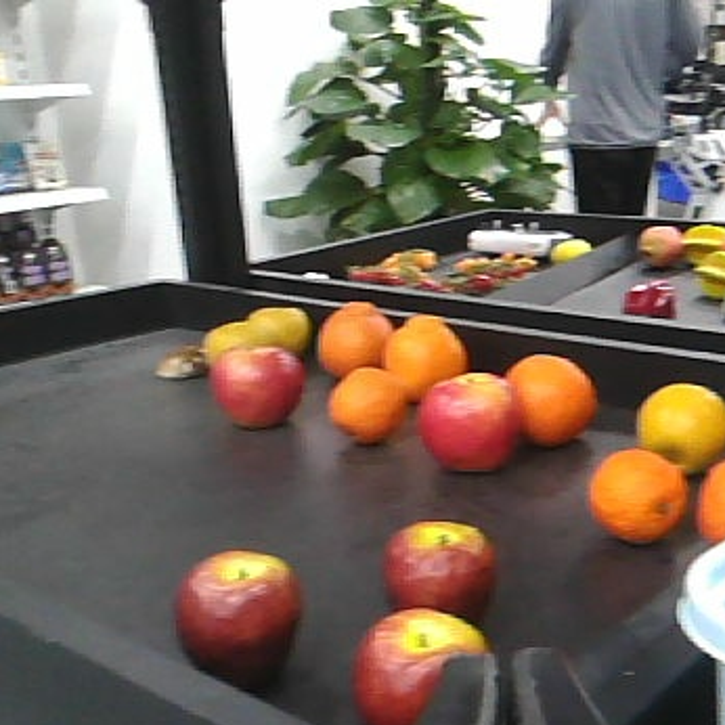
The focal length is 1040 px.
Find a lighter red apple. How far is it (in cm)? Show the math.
Position in the image: (237, 602)
Edge pixels: (176, 595), (295, 634)
Apparent size = sqrt((295 - 176)^2 + (634 - 595)^2) = 125 px
Physical size: about 7.4 cm
Distance from the camera = focal length * physical size / apparent size = 1040 * 7.4 / 125 = 61.6 cm
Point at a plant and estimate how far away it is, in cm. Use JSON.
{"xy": [420, 135], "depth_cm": 290.8}
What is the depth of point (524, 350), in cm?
121.4
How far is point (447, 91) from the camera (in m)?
3.076
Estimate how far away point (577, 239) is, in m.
1.889
